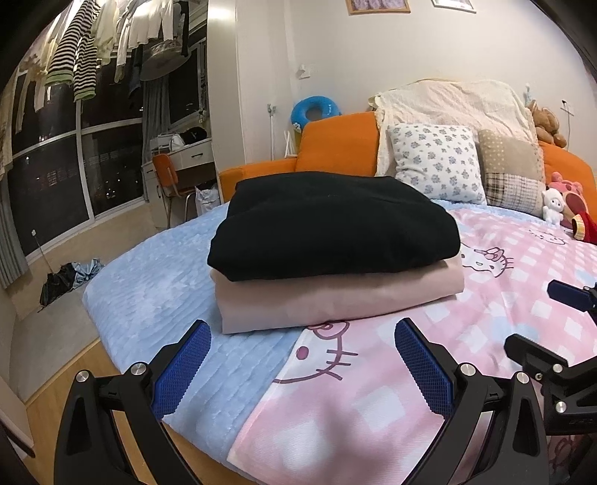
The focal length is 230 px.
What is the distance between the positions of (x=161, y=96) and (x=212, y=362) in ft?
9.15

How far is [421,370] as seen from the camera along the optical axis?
3.07 inches

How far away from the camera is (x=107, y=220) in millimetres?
1556

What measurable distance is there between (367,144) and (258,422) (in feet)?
3.57

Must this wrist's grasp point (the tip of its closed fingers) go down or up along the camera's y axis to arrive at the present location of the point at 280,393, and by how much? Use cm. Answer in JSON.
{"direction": "down", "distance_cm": 7.6}

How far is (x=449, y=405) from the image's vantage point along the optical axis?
53 mm

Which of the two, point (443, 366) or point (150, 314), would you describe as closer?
point (443, 366)

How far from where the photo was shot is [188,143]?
1.49 m

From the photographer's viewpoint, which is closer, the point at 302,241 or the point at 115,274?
the point at 302,241

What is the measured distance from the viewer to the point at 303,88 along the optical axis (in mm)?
1248

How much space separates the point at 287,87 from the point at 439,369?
169.9 centimetres

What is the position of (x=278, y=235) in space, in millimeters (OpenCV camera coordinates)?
(-17, -19, 184)

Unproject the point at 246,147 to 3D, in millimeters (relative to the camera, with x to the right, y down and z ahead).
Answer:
(-310, -643, 1194)

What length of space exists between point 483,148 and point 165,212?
2.40 metres

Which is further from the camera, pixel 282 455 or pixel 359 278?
pixel 359 278

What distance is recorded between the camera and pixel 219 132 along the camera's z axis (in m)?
1.20

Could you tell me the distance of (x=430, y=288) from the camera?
23.4 cm

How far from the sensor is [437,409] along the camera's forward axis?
59 mm

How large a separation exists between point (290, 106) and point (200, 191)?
0.83 m

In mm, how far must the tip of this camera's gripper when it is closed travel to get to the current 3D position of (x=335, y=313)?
110

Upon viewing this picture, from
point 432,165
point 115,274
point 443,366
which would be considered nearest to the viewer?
point 443,366

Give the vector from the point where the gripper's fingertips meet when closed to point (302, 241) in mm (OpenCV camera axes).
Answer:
(2, -49, 55)

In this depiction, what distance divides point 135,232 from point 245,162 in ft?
4.95

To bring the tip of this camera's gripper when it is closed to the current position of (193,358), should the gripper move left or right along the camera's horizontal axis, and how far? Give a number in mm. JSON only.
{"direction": "left", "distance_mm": 48}

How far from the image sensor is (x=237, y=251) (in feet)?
0.59

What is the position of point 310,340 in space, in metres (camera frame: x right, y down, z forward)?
(0.011, 0.081, 0.223)

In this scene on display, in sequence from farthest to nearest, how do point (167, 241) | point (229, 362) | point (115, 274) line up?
point (167, 241) > point (115, 274) > point (229, 362)
